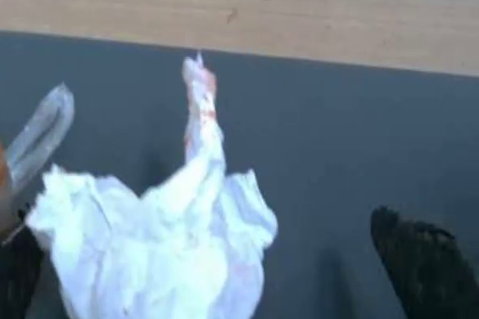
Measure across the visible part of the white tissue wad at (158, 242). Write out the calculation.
Real size ≈ 6.4 cm
Opposite edges: (31, 212), (263, 268)
Size in pixels = √((263 − 31)² + (268 − 212)²) = 239 px
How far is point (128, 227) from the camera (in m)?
0.096
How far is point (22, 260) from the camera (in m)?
0.108
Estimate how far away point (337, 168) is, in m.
0.164
